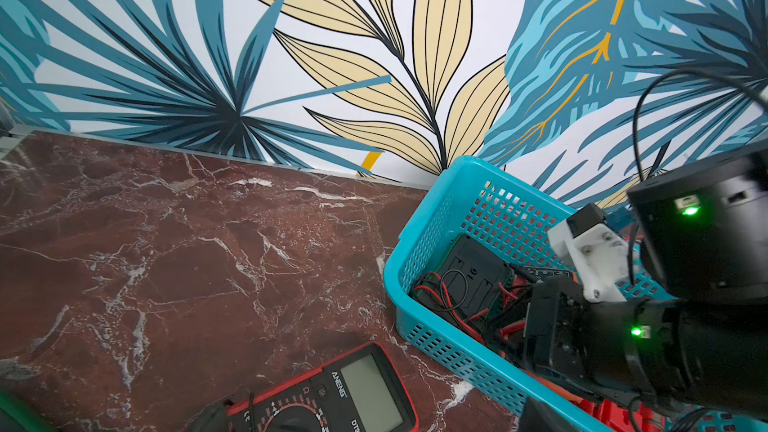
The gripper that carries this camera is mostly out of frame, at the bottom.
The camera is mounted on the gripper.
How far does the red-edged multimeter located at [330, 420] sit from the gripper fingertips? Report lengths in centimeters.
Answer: 18.3 centimeters
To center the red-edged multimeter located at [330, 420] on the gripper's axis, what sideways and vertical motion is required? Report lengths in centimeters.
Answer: left: 3.8 centimeters; down: 14.8 centimeters
